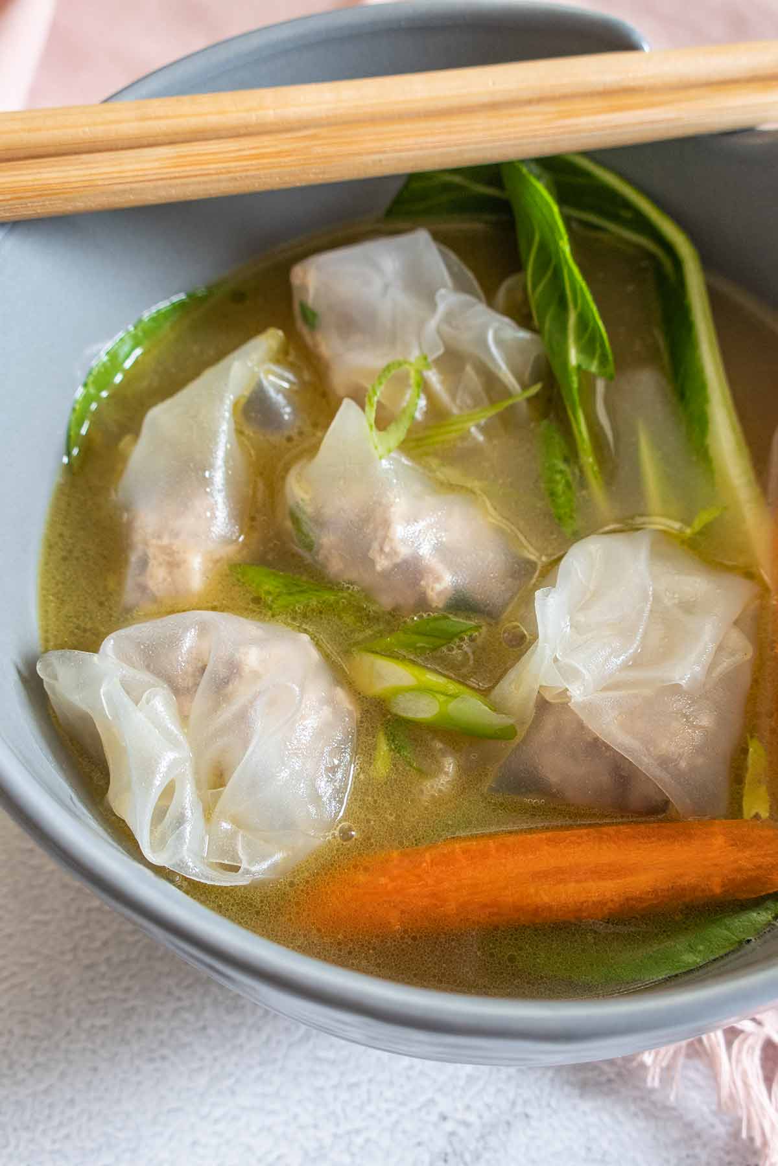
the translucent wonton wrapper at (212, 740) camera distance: 0.24 metres
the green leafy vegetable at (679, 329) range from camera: 0.27 metres
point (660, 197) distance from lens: 0.28 metres
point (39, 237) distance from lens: 0.25 metres
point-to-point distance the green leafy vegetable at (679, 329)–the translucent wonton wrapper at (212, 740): 0.10 metres
